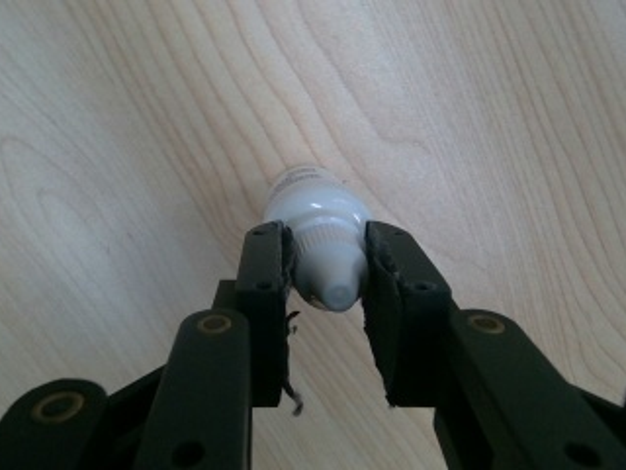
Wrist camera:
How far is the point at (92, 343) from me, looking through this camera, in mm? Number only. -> 165
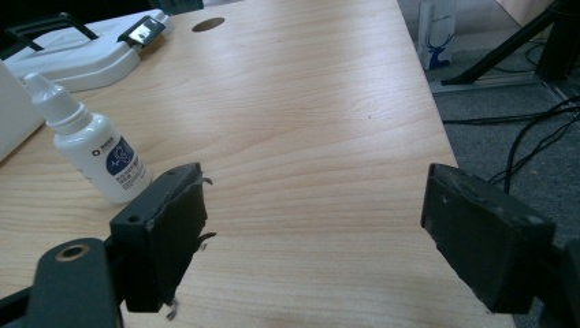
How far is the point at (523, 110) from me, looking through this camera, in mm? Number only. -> 1007
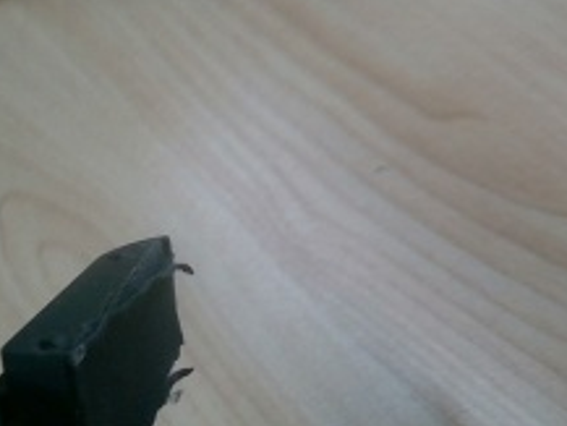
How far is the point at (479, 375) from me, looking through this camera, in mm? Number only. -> 142
